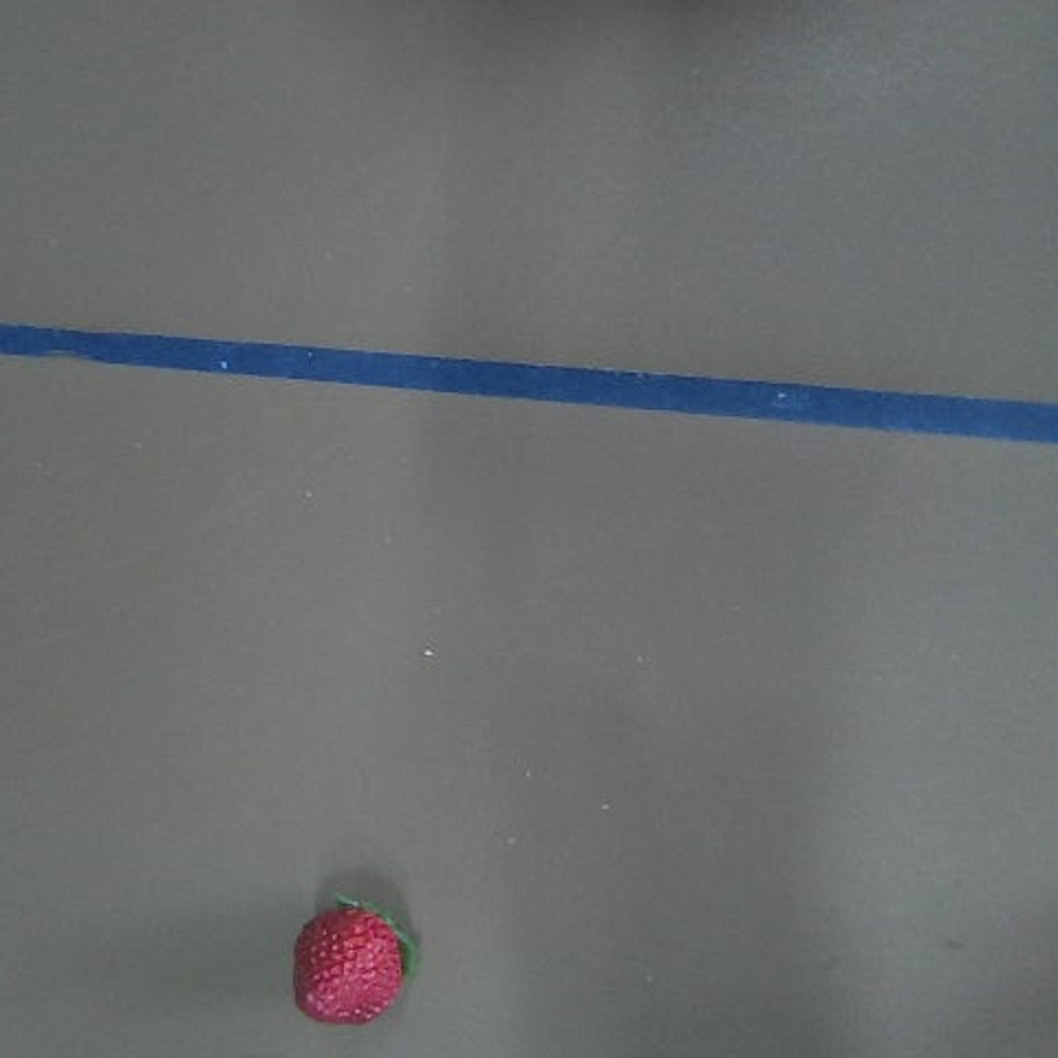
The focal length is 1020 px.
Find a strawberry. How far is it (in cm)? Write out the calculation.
Position in the image: (358, 957)
Edges: (300, 933), (395, 997)
Apparent size = sqrt((395 - 300)^2 + (997 - 933)^2) = 115 px
Physical size ≈ 3.2 cm
Depth = focal length * physical size / apparent size = 1020 * 3.2 / 115 = 28.4 cm
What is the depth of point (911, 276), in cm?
26.2
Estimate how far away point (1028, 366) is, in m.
0.256
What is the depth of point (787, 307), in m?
0.269
